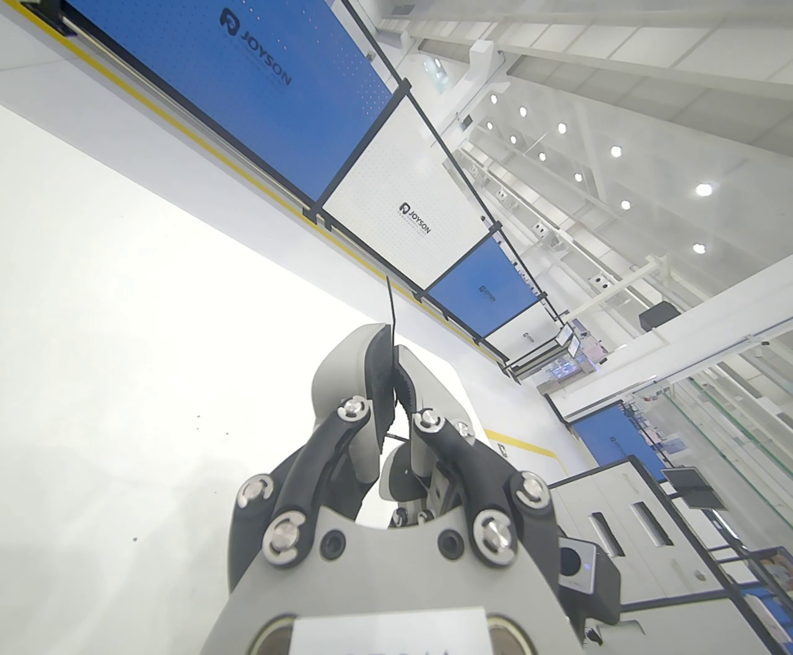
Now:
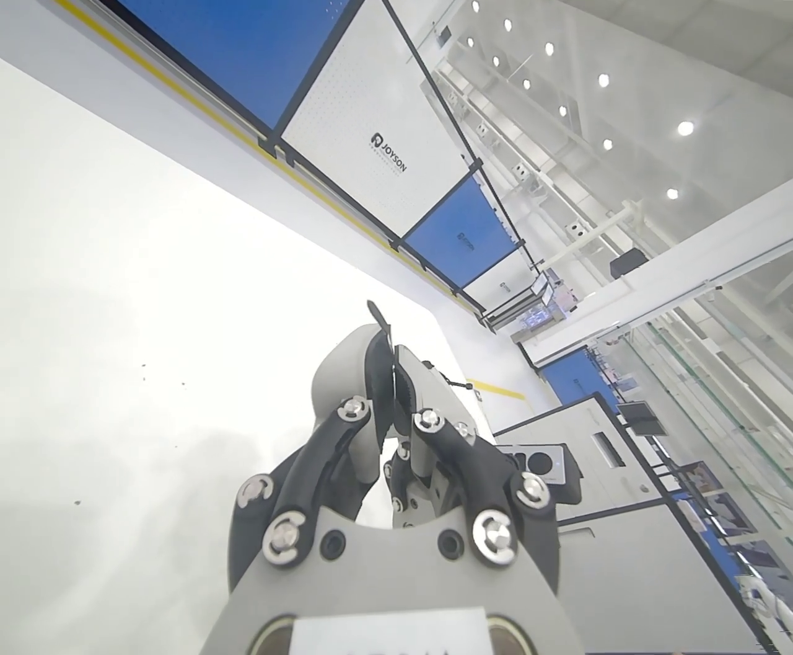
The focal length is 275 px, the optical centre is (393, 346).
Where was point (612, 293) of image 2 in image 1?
[645, 346]
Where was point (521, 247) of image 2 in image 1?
[543, 299]
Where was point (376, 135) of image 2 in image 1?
[404, 204]
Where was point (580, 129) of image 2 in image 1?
[597, 193]
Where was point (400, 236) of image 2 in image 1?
[423, 288]
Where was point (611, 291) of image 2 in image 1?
[644, 344]
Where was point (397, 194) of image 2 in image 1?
[421, 252]
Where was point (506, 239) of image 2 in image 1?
[527, 292]
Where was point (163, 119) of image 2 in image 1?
[226, 195]
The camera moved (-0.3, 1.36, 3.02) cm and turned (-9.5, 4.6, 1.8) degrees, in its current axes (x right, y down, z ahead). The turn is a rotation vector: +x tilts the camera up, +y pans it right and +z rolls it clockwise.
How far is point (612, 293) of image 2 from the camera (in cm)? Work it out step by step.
Same point in image 1: (645, 346)
Lens distortion: small
Without the rotation = (645, 346) rotated by (9.5, -4.6, -1.8) degrees = (610, 294)
Shift in x = 610 - 612 = -2 px, too small to triangulate
Depth: about 345.0 cm
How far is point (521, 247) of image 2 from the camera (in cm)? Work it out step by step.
Same point in image 1: (543, 299)
Lens distortion: small
Without the rotation = (543, 299) rotated by (9.5, -4.6, -1.8) degrees = (519, 249)
Shift in x = 519 - 521 = -2 px, too small to triangulate
Depth: about 297.0 cm
